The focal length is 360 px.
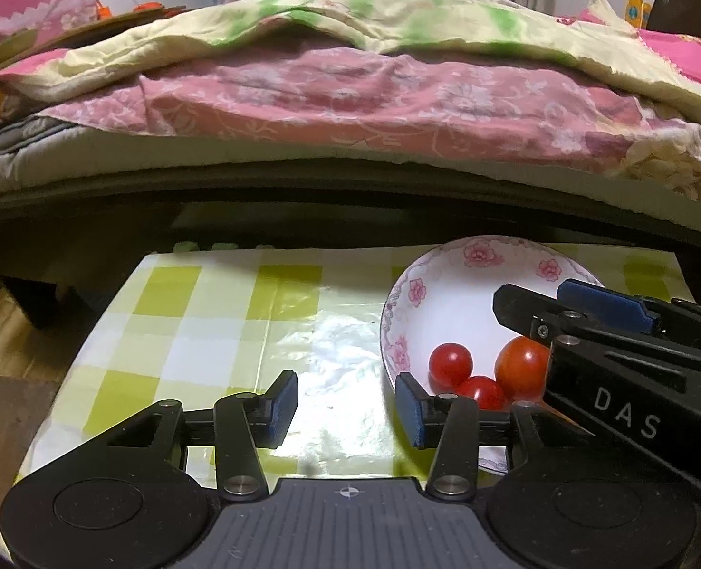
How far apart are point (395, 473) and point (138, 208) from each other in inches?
13.25

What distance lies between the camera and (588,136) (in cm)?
19.2

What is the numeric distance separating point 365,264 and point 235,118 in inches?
5.95

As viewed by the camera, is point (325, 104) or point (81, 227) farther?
point (81, 227)

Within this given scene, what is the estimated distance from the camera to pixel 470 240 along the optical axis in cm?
25.3

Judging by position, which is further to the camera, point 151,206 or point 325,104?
point 151,206

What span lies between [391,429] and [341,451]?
0.105 feet

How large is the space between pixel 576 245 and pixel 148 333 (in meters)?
0.356

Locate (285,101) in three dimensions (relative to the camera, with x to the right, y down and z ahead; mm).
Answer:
(-46, -133, 231)

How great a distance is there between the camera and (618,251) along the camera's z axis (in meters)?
0.246

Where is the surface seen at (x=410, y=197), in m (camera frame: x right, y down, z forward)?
(0.047, -0.069, 0.274)

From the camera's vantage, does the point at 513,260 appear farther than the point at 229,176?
No

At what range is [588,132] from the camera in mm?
193

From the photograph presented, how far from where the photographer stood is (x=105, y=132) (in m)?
0.263

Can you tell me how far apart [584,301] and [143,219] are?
38.3cm

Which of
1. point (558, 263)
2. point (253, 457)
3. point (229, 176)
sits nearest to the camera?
point (253, 457)

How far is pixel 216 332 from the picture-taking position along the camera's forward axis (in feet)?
0.812

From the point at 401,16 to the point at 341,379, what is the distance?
0.317 m

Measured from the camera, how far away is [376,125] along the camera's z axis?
21.0cm

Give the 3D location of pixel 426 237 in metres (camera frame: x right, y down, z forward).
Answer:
(0.062, -0.039, 0.289)

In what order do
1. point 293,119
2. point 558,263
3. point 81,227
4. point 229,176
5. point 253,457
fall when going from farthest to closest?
point 81,227
point 229,176
point 558,263
point 293,119
point 253,457

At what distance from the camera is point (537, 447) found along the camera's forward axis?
2.56 inches

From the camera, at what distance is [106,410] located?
0.653ft
